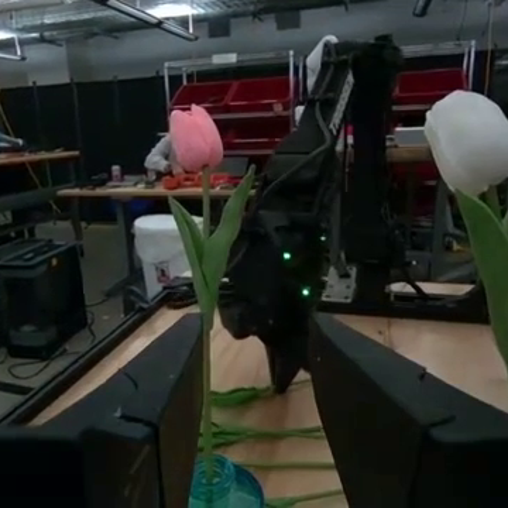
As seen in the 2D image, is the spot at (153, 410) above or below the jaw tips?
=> below
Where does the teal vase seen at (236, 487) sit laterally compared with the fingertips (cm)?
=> left 0.1 cm
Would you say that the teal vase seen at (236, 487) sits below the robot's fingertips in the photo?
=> yes
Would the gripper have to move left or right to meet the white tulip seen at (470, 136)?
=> right
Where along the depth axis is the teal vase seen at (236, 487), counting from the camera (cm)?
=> 30.2 cm
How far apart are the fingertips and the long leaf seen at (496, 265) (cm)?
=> 13.4 cm
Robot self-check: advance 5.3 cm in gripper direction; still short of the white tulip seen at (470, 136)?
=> yes
